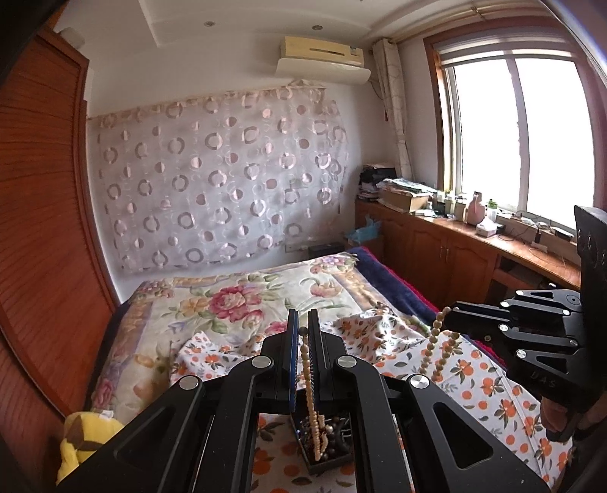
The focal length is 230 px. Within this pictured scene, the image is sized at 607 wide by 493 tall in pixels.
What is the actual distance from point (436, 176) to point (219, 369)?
6.759ft

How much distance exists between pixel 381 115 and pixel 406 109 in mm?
362

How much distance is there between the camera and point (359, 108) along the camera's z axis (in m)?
1.936

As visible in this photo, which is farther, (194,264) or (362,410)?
(194,264)

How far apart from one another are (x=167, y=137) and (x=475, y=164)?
99.00 inches

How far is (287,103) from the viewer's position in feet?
5.618

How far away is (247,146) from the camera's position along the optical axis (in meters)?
1.756

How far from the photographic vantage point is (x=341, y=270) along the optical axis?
134.5 centimetres

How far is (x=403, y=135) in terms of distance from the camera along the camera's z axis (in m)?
1.790

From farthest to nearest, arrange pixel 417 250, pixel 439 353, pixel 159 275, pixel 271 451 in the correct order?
pixel 159 275 > pixel 417 250 > pixel 439 353 > pixel 271 451

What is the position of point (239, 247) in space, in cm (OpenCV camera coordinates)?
(-57.0, -9.2, 205.8)

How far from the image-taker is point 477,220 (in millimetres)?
1241

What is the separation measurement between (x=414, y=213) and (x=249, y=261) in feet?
4.885

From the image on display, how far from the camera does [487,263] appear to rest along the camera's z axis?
3.415 ft

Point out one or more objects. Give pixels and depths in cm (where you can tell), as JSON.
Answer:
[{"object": "pearl necklace", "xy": [309, 383]}, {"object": "orange-print bed sheet", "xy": [478, 383], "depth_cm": 30.4}, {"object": "window", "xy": [524, 133]}, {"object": "wardrobe", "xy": [38, 228]}]

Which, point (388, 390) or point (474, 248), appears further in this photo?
point (474, 248)

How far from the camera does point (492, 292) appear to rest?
1.079m

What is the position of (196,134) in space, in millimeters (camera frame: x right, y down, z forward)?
(-869, -1011, 1573)
